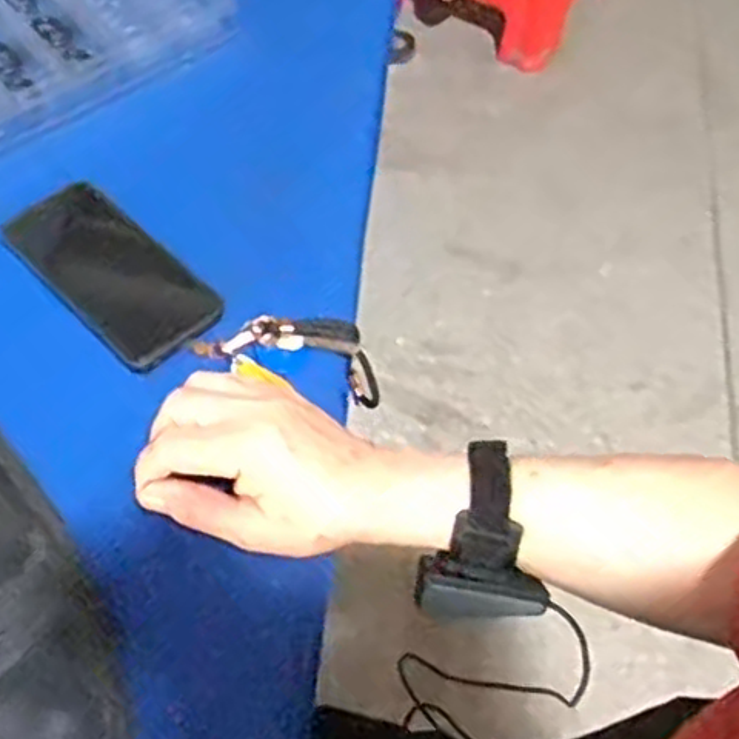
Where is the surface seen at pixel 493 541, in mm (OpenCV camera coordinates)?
(64, 90, 501)

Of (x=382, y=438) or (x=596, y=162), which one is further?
(x=596, y=162)

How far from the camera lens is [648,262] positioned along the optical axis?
1761 millimetres

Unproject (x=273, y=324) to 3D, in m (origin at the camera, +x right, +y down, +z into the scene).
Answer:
(-0.062, -0.029, 0.590)

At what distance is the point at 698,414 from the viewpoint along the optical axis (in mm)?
1534

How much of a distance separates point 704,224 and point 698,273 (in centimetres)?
13.0

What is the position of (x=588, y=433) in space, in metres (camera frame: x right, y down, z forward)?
(0.332, 0.098, 1.480)

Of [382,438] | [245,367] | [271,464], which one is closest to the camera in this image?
[271,464]

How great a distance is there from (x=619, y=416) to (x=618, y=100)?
0.806 meters

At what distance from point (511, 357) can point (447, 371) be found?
0.125 metres

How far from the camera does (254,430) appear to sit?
49.3 cm

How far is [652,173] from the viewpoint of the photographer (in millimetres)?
1900

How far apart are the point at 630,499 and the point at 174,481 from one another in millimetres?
237

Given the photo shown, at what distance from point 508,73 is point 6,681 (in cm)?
179.2

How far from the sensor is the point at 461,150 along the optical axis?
205.3 centimetres

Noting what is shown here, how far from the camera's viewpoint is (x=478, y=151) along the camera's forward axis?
2.056 meters

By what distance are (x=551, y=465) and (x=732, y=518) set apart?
0.286ft

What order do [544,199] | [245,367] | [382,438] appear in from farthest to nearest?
[544,199] > [382,438] > [245,367]

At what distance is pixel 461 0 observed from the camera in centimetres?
193.5

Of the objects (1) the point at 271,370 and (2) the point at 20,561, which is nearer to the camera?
(2) the point at 20,561

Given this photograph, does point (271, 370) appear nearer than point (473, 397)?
Yes

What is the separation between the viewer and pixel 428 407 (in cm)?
146.6

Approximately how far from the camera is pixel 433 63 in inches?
78.64
